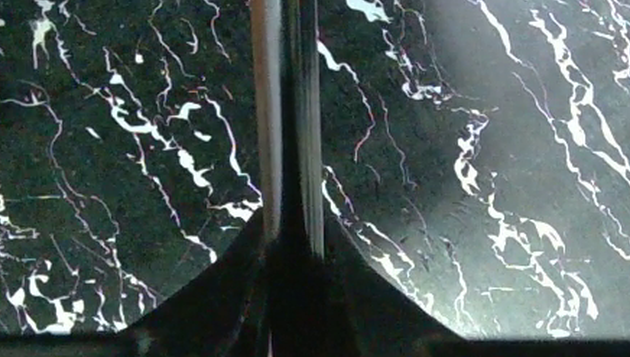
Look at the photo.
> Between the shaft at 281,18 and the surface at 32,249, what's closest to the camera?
Depth-wise, of the shaft at 281,18 and the surface at 32,249, the nearer is the shaft at 281,18.
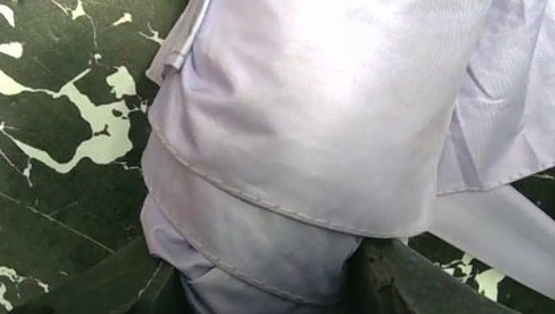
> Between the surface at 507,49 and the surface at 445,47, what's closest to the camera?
Depth-wise, of the surface at 507,49 and the surface at 445,47, the nearer is the surface at 445,47.
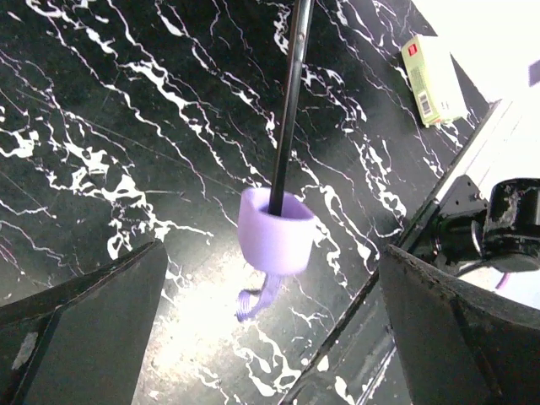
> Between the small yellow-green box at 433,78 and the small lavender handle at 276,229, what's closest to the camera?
Depth-wise, of the small yellow-green box at 433,78 and the small lavender handle at 276,229, the nearer is the small lavender handle.
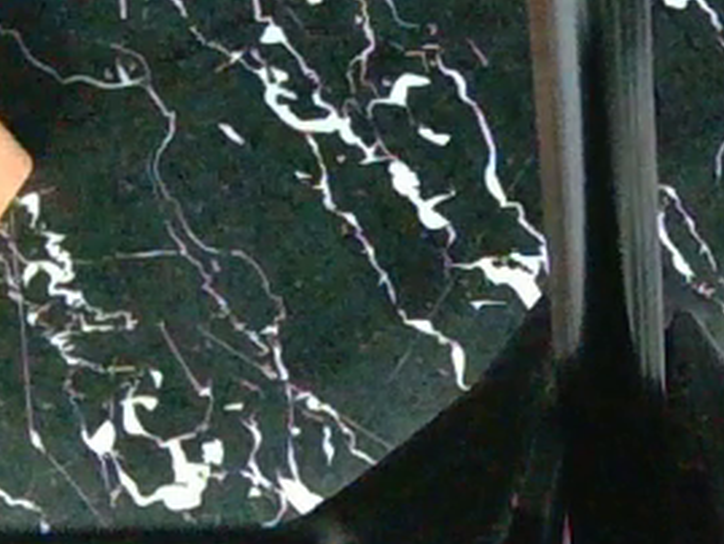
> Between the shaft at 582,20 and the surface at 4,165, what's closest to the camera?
Depth-wise, of the shaft at 582,20 and the surface at 4,165, the nearer is the shaft at 582,20.
